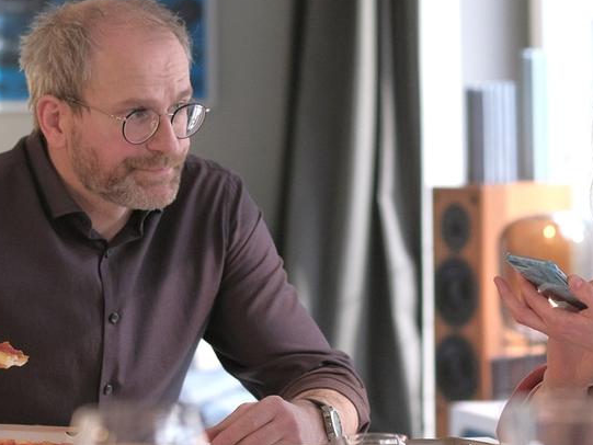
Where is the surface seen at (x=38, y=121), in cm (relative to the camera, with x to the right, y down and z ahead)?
(-44, -17, 253)

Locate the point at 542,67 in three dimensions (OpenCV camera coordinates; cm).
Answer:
(82, -52, 490)

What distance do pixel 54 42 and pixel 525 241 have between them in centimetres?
244

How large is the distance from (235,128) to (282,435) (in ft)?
13.8

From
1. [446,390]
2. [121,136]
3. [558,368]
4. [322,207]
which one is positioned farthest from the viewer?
[322,207]

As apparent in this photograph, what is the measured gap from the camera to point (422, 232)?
5647mm

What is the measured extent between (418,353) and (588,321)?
3795 millimetres

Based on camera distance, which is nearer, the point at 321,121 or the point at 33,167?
the point at 33,167

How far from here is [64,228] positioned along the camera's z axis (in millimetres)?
2456

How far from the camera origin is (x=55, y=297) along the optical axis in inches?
94.8

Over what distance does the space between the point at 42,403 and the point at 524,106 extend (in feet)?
9.65

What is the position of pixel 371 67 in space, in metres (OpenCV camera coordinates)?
(0.28, -0.59, 5.59)

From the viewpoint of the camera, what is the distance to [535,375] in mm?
2147

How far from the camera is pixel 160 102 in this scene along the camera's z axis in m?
2.42

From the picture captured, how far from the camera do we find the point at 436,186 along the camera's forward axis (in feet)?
16.5

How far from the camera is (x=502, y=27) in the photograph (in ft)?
18.5

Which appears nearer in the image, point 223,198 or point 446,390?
point 223,198

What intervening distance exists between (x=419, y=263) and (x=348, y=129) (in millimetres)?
577

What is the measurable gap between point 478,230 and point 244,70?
5.38 feet

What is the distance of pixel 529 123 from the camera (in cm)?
491

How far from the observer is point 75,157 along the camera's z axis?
245 cm

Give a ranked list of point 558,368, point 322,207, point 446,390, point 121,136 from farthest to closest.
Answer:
point 322,207
point 446,390
point 121,136
point 558,368
